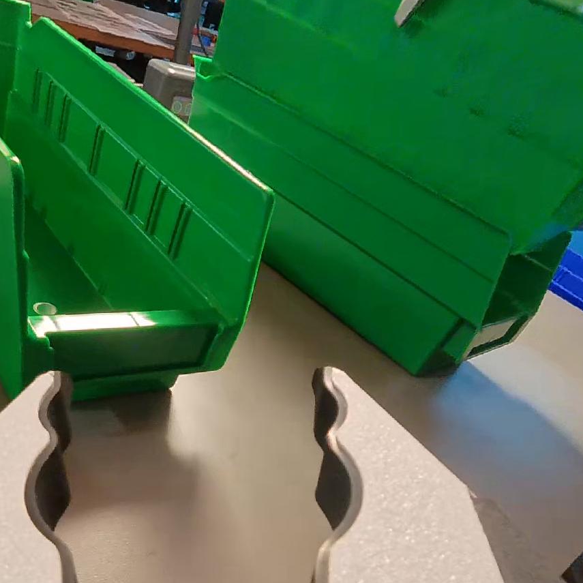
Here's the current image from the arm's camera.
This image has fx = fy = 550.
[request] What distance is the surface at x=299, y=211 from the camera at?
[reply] 424mm
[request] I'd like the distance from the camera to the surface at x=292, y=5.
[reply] 411mm
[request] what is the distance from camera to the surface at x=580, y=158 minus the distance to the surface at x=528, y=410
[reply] -82mm
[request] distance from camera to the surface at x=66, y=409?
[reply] 114mm
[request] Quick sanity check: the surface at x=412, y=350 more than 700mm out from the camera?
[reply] Nope
